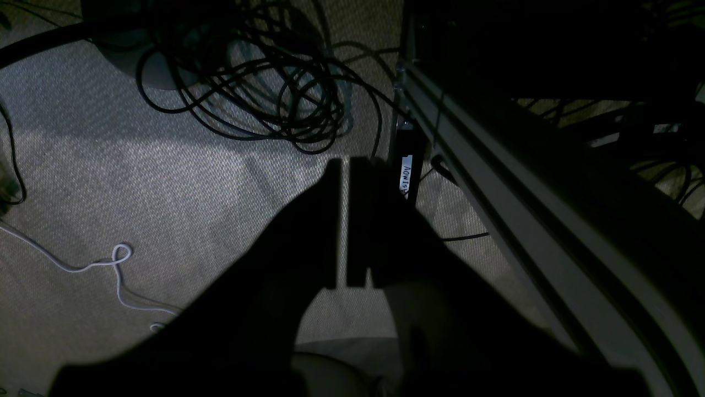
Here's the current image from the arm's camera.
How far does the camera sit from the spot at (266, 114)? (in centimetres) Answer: 54.6 cm.
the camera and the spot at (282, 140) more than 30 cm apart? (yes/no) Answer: Yes.
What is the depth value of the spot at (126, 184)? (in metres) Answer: 0.606 m.
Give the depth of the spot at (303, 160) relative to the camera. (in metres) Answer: 0.580 m.
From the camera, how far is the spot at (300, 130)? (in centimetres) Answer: 56.3 cm.
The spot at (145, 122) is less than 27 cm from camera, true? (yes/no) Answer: No.
